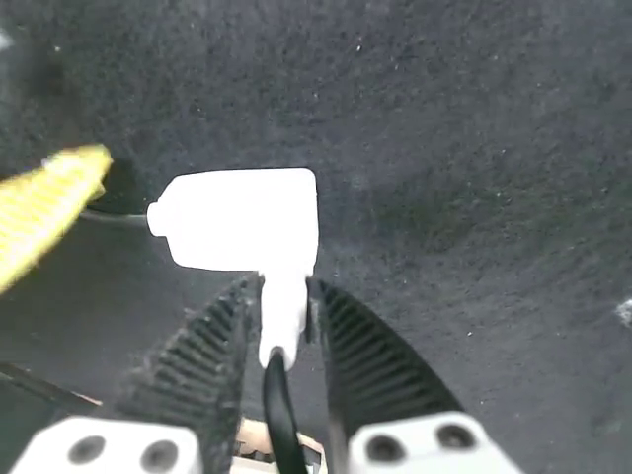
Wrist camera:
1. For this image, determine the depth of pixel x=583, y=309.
17.3 centimeters, roughly.
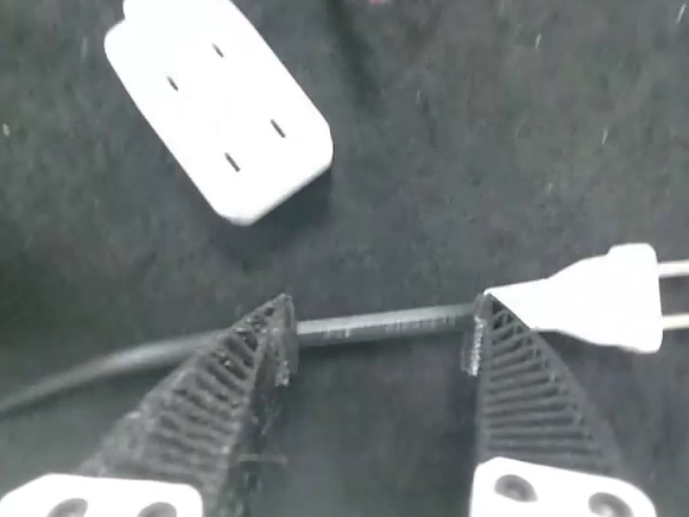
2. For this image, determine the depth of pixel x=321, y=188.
13.3 centimeters, roughly.
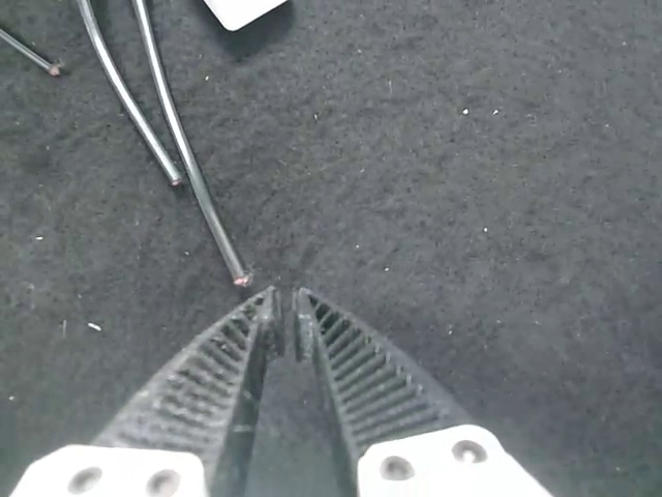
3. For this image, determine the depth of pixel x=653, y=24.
17.8 centimeters, roughly.
